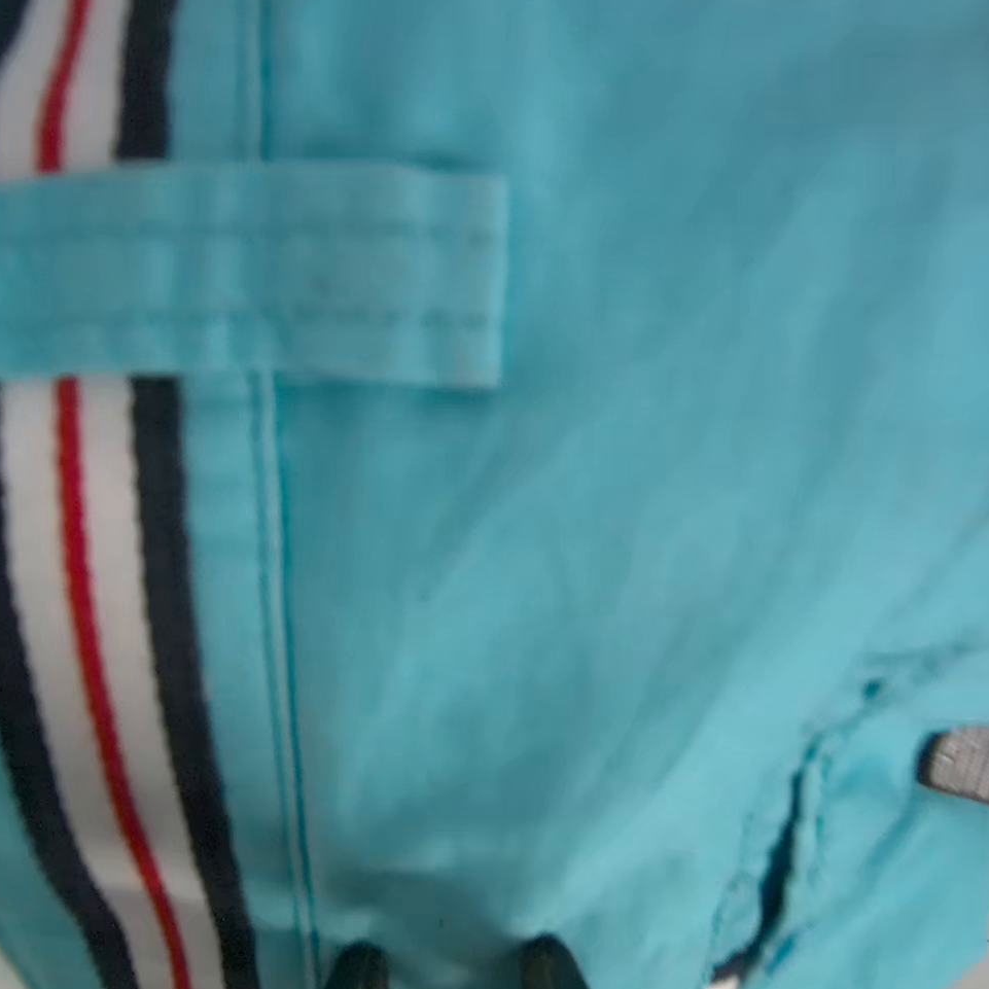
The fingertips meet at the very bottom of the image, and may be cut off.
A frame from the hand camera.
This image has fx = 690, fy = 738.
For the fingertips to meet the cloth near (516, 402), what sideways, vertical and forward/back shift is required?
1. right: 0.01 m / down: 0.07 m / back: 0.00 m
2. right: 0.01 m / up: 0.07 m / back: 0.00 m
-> 2.
